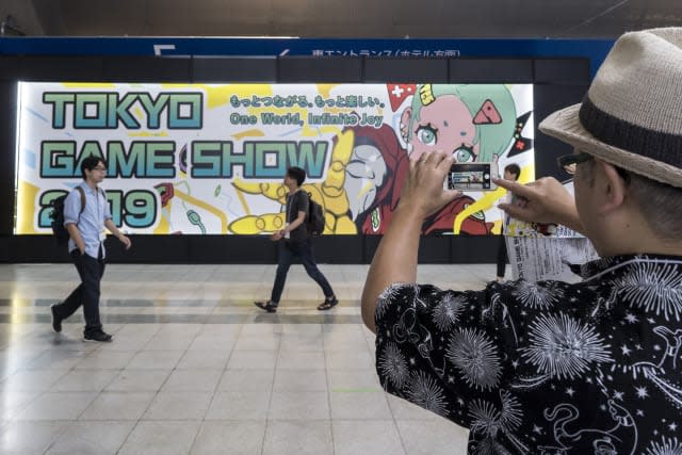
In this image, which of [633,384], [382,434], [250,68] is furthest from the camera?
[250,68]

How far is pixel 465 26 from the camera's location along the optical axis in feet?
38.8

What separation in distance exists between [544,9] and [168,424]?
11.8m

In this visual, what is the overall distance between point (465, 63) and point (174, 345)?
8018 mm

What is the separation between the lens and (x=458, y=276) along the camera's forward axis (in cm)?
872

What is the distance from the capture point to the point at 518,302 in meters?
0.72

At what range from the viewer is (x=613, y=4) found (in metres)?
11.3

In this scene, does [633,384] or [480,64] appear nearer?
[633,384]

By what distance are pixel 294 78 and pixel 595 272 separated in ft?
32.4

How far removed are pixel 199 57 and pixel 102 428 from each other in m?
8.56

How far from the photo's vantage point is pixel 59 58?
992 centimetres

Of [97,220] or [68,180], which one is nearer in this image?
[97,220]

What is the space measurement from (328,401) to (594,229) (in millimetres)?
2991

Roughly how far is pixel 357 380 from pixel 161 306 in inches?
139

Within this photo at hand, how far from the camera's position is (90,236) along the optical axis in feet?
15.2

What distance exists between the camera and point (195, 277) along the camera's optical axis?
340 inches

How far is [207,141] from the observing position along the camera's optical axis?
33.4ft

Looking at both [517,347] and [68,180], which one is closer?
[517,347]

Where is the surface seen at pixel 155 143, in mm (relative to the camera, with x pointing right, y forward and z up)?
(-3795, 10141, 1718)

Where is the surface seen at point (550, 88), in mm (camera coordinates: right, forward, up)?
(4247, 10078, 2809)

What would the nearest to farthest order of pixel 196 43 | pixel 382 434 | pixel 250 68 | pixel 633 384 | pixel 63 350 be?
1. pixel 633 384
2. pixel 382 434
3. pixel 63 350
4. pixel 196 43
5. pixel 250 68

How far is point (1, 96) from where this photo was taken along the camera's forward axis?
32.6ft

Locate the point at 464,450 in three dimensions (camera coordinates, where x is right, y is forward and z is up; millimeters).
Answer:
(697, 2814, -1261)
